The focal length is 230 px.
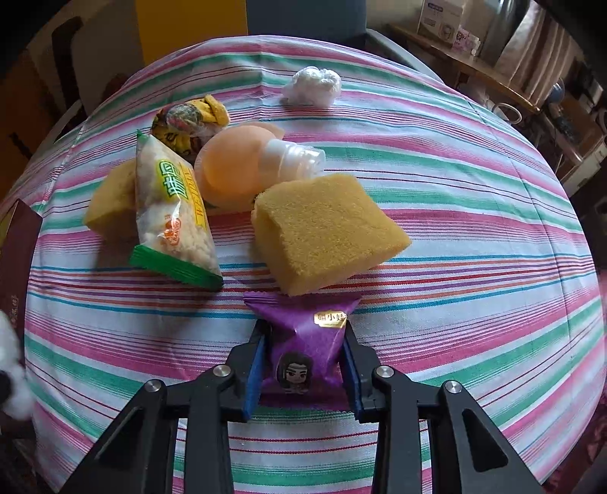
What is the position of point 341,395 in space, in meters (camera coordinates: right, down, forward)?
(0.017, 0.056, 0.089)

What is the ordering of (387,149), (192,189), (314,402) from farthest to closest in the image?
(387,149)
(192,189)
(314,402)

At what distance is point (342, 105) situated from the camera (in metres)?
0.204

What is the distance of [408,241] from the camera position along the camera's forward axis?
0.114m

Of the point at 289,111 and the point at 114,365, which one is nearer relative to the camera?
the point at 114,365

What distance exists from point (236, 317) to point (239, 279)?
23 millimetres

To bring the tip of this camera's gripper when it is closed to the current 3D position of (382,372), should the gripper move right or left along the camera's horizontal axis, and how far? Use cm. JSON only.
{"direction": "right", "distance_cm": 2.9}

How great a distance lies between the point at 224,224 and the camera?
14.9 cm

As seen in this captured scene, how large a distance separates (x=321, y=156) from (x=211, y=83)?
21.0 centimetres

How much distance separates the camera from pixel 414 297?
0.433 ft

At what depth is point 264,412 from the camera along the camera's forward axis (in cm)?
10.6

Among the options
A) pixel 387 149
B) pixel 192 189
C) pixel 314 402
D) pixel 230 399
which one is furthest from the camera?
pixel 387 149

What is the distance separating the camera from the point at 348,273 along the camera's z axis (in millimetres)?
110

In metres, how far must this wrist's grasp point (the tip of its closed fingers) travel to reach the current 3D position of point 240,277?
0.048

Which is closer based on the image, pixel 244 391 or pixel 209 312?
pixel 244 391

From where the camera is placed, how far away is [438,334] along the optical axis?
12.2cm

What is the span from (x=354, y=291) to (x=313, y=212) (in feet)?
0.168

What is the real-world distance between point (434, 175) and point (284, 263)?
161 mm

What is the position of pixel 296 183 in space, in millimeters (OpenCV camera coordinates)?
(-3, -44, 121)

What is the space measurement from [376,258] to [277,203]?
57mm

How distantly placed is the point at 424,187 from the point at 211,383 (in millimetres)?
193

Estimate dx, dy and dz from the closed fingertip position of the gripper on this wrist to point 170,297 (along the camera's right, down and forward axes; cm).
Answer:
(-8.4, -1.7, 0.0)

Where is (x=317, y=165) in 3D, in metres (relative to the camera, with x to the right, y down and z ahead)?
(0.010, -0.060, 0.132)

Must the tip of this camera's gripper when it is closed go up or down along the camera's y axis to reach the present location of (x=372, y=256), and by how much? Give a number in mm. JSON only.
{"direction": "up", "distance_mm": 41}

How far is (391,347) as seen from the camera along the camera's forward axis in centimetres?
12.1

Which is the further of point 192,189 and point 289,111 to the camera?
point 289,111

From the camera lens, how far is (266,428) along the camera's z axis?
10.2cm
